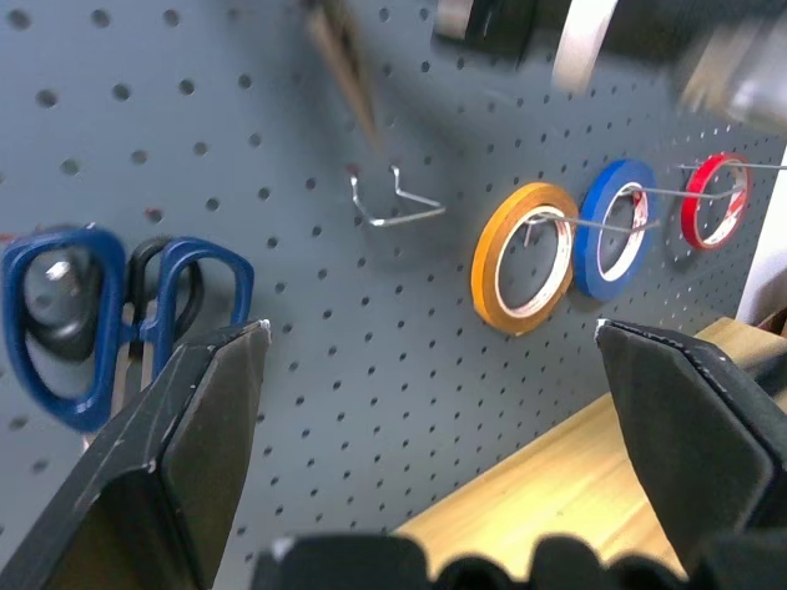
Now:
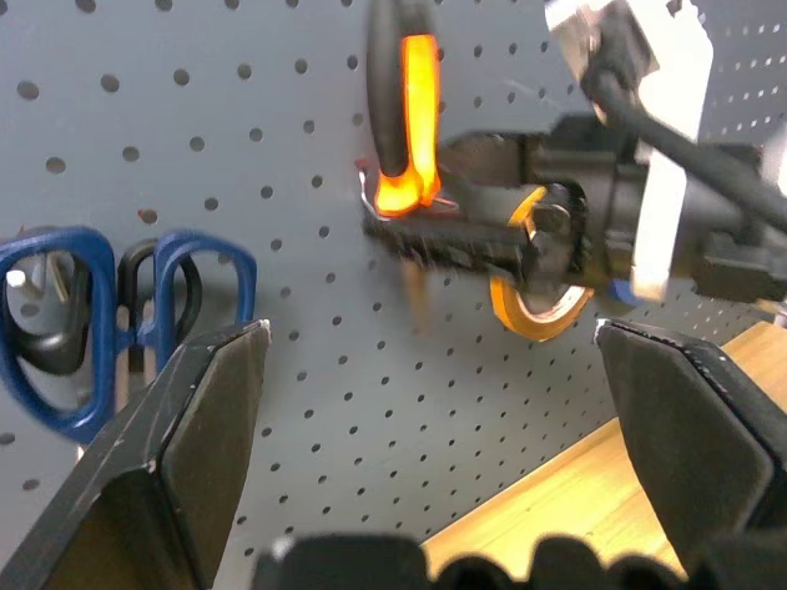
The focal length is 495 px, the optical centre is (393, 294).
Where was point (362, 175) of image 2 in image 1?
[353, 178]
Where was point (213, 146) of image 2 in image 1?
[215, 151]
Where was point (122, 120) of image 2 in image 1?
[132, 126]
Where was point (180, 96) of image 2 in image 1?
[184, 105]
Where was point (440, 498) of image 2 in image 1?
[421, 481]
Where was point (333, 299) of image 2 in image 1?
[324, 294]
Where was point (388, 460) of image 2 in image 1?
[373, 446]
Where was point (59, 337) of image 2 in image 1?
[70, 327]
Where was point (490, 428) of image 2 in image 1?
[468, 415]
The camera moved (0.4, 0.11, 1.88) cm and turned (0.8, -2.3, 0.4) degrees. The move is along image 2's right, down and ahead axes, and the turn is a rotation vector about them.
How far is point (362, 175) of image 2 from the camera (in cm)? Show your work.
Same point in image 1: (353, 178)
Lens distortion: small
Without the rotation = (353, 178) rotated by (-0.8, 2.3, -0.4) degrees = (372, 186)
Shift in y = 186 - 175 = 11 px
Pixels from centre = 186 - 294 = -108 px
Depth = (focal length · move down - pixels from centre · move ahead) / shift = (495 · 0.11 - (-108) · 1.88) / 11 = (54.45 - (-203.04)) / 11 = 257.49 / 11 = 23.4 cm
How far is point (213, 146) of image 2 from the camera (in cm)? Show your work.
Same point in image 1: (215, 151)
Lens distortion: small
Without the rotation = (215, 151) rotated by (-0.8, 2.3, -0.4) degrees = (237, 161)
Shift in x = 237 - 213 = 24 px
Pixels from centre = 237 - 393 = -156 px
Depth = (focal length · move right - pixels from centre · move ahead) / shift = (495 · 0.4 - (-156) · 1.88) / 24 = (198 - (-293.28)) / 24 = 491.28 / 24 = 20.5 cm
